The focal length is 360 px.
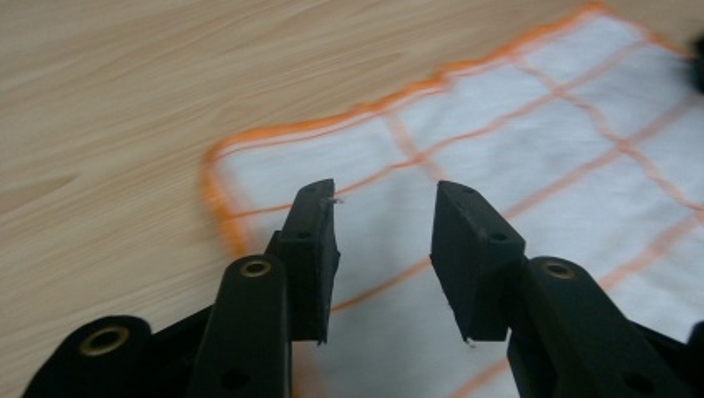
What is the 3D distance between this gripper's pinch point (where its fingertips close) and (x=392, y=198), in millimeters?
45

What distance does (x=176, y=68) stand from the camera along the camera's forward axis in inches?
7.76

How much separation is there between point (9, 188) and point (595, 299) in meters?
0.210

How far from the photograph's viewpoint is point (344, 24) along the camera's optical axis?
8.85 inches

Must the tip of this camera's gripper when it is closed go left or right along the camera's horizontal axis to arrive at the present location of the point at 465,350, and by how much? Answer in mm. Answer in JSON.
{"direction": "right", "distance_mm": 30}

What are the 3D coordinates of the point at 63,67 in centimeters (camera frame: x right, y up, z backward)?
(-15.6, 7.2, -19.4)

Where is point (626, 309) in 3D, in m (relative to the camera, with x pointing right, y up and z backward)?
(0.103, -0.041, -0.134)

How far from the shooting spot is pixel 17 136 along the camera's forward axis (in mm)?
167

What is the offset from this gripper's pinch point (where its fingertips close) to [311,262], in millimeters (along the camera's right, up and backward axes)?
(-18, -6, 37)

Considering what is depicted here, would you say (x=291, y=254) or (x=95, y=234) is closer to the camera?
(x=291, y=254)

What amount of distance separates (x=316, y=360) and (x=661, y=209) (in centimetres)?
16.1

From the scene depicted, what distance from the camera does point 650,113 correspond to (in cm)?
19.0

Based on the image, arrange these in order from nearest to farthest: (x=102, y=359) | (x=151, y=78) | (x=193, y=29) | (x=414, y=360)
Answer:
(x=102, y=359), (x=414, y=360), (x=151, y=78), (x=193, y=29)

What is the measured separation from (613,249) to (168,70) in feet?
0.761

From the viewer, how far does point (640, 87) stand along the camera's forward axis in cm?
20.2

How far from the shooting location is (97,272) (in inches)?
5.31

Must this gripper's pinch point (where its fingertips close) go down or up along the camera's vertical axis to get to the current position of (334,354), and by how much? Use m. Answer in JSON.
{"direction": "down", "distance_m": 0.045}

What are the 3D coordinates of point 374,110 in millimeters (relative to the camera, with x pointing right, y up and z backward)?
(11, 46, -185)

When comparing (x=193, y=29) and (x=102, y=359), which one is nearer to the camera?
(x=102, y=359)

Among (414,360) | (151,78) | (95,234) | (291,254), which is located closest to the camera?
(291,254)

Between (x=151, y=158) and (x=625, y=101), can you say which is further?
(x=625, y=101)

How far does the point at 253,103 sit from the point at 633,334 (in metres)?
0.176

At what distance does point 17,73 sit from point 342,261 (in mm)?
201

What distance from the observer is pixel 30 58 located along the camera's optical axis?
0.196m

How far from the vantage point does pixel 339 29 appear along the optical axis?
222 millimetres

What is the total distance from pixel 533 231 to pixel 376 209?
6.7 cm

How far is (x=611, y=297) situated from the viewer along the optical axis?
0.136m
